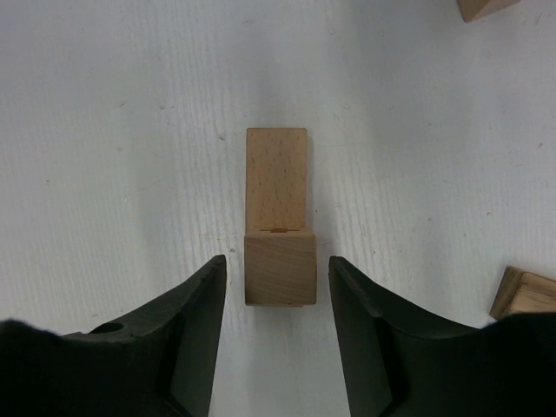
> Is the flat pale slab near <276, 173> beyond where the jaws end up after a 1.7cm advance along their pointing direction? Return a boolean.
true
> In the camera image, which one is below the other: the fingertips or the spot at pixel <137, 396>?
The spot at pixel <137, 396> appears below the fingertips in the camera image.
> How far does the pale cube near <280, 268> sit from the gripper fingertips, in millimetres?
Close to 10mm.
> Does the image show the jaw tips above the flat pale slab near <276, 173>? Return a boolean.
False.
